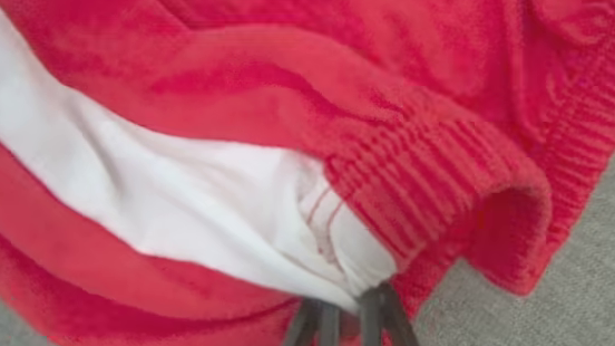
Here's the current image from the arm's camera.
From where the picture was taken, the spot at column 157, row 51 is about 12.4cm away.
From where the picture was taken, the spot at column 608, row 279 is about 13.6cm away.
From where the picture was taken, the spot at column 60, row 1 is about 13.1cm away.
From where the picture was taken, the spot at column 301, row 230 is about 9.2cm away.
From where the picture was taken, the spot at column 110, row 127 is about 11.1cm away.
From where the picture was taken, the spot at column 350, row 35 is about 13.7cm away.
